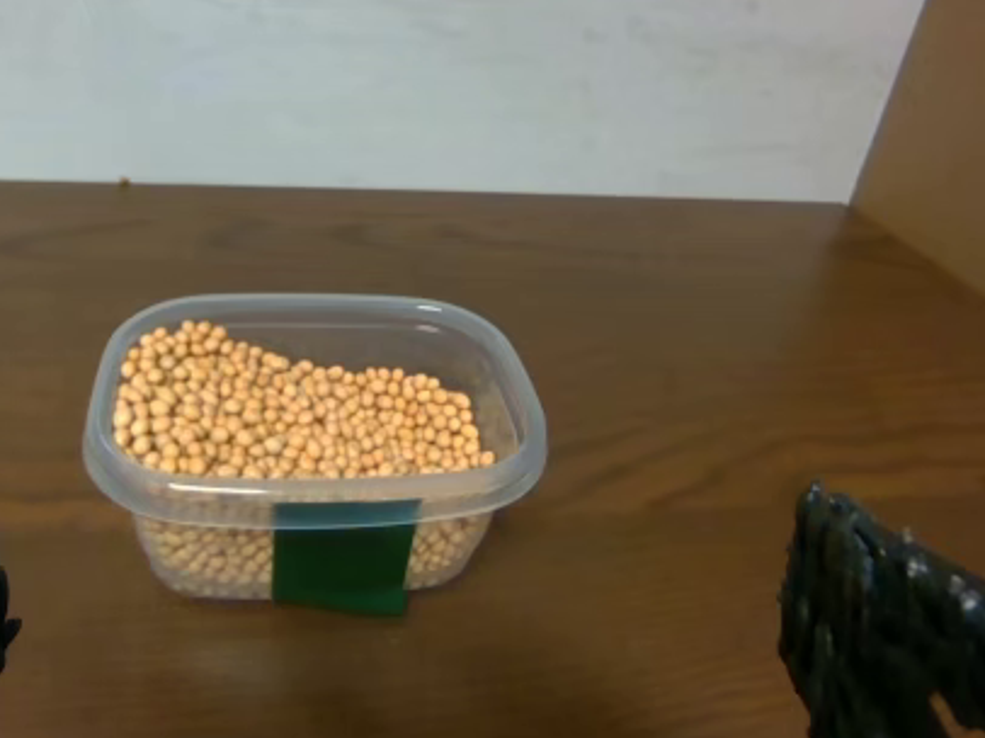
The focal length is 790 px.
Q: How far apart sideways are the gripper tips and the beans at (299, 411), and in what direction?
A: 3.0 cm left, roughly.
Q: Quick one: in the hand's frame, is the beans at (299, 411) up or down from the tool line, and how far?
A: Go 9.1 cm down.
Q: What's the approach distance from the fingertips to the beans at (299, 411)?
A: 18.5 cm more.
